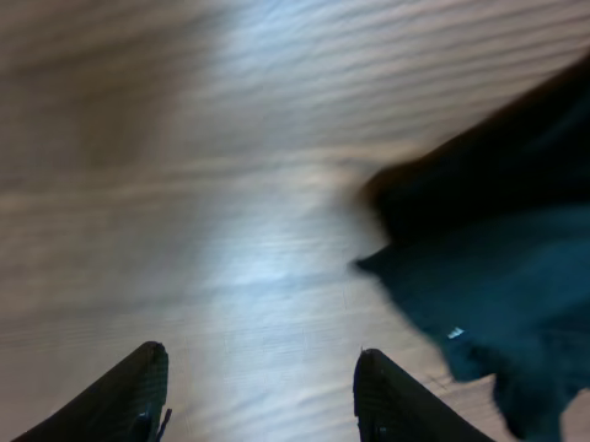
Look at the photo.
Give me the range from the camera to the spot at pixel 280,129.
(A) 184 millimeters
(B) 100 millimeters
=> A
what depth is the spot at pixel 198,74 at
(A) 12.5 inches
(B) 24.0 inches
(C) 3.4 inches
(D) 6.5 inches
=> D
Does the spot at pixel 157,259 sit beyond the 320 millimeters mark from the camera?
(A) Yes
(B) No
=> B
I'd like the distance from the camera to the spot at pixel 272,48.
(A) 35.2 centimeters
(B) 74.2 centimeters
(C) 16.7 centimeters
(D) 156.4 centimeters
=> C
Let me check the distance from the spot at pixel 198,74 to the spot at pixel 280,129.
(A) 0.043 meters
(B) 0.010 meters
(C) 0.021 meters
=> A
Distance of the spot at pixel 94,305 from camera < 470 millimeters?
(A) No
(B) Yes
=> B
